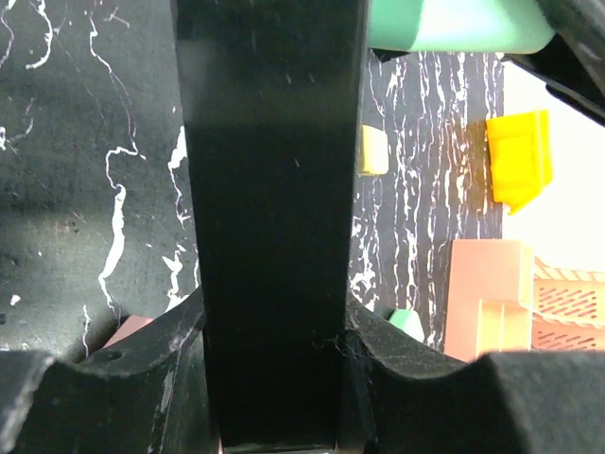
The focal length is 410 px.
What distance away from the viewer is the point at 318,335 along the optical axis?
0.307 feet

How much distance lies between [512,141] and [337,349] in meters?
0.723

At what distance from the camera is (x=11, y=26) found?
0.173 metres

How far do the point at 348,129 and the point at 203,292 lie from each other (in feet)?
0.150

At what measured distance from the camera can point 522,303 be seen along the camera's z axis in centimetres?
52.0

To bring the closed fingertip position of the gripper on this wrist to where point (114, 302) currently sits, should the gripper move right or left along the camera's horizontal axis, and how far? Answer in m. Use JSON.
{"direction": "left", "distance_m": 0.088}

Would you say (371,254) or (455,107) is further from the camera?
(455,107)

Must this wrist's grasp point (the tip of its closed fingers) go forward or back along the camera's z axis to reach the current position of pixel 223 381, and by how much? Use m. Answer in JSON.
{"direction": "back", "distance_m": 0.052}

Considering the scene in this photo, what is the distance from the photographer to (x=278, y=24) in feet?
0.225

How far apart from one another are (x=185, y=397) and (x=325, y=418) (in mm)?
40

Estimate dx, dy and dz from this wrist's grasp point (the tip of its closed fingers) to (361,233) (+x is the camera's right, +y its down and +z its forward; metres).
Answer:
(0.066, -0.013, 0.248)

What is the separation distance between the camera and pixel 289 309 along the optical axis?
0.091 m

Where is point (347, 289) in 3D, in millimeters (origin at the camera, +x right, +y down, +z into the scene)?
(10, 14, 90)

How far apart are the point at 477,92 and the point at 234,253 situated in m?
0.718

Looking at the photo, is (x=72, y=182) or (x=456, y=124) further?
(x=456, y=124)

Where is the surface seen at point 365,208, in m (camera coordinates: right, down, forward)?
(0.061, -0.018, 0.404)

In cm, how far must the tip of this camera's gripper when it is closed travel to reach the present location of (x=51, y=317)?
11.5

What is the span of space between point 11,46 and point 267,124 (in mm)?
168

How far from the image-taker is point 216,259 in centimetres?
8.5

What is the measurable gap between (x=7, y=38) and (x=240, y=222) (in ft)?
0.555

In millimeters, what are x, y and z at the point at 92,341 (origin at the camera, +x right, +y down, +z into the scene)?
(-105, 57, 197)

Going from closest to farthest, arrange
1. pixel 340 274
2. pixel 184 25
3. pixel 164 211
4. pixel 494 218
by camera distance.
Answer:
pixel 184 25 < pixel 340 274 < pixel 164 211 < pixel 494 218

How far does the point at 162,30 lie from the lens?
0.764ft

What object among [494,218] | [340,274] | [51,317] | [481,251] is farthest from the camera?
[494,218]

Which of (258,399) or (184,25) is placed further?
(258,399)

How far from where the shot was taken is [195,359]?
0.088 m

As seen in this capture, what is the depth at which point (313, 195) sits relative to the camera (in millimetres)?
81
